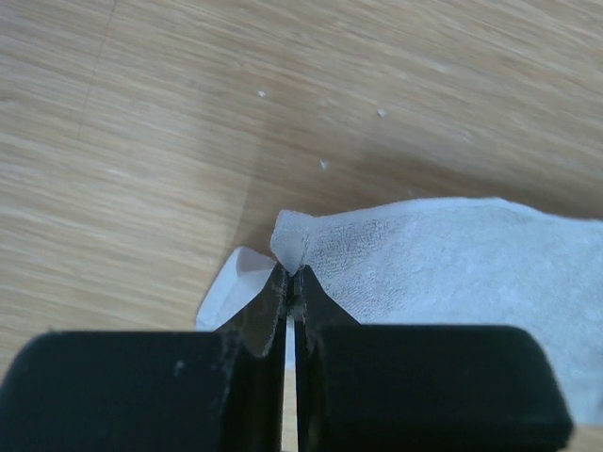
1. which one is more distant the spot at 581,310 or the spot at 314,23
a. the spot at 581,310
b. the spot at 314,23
a. the spot at 581,310
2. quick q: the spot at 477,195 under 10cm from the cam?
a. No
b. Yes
a. No
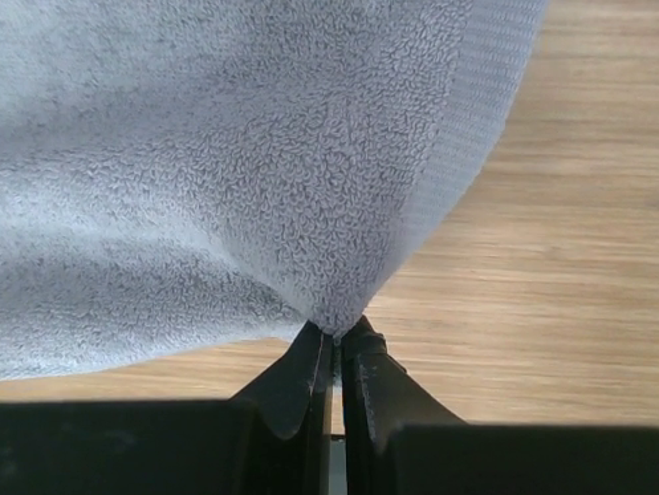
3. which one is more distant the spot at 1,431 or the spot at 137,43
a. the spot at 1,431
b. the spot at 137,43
b. the spot at 137,43
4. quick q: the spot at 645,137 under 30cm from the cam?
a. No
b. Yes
b. Yes
